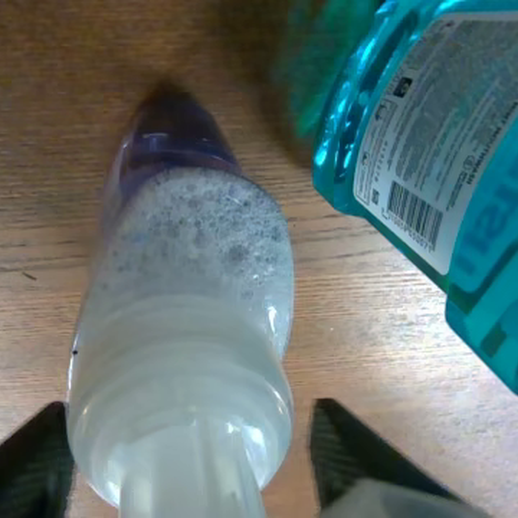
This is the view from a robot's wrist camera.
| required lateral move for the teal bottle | Right. |
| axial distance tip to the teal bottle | 3.3 cm. |
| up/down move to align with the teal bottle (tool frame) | Up by 5.5 cm. |
